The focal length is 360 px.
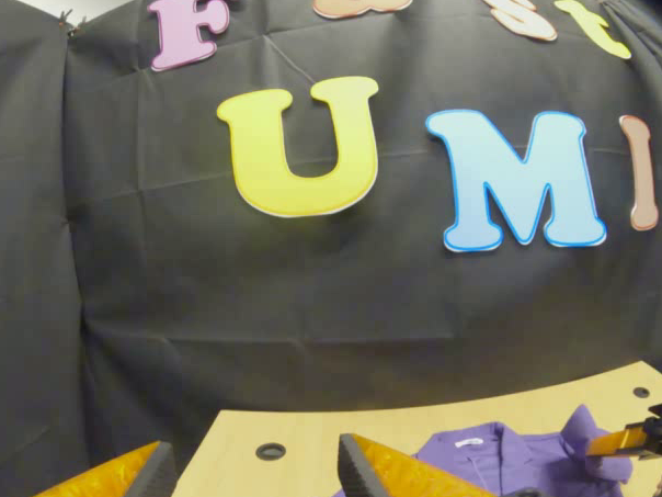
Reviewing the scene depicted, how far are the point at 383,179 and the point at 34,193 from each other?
2.967 ft

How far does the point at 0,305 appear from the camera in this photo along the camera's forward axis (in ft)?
1.74

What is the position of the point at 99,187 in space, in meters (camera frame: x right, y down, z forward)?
(-0.617, -0.212, 0.794)

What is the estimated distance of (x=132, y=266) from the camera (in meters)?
0.78

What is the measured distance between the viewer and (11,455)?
0.40 m

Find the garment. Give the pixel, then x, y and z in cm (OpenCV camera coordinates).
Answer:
[481, 447], at (31.5, 40.2, 52.4)

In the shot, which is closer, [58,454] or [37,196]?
[58,454]

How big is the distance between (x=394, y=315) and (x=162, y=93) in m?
0.85

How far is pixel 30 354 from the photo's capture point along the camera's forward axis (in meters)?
0.58

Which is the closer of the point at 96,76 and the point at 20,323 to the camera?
the point at 20,323

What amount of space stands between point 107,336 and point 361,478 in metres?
0.94

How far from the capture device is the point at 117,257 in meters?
0.79

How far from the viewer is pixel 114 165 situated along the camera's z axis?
0.79 m

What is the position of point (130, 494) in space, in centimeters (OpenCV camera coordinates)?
(-5.8, 8.8, 7.0)

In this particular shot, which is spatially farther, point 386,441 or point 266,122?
point 266,122

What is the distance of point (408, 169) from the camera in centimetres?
71.9

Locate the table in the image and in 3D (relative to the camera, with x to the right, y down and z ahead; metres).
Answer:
(272, 451), at (-0.095, 0.446, 0.571)

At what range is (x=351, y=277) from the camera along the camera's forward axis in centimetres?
73.2

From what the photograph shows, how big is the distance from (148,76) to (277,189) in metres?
0.56
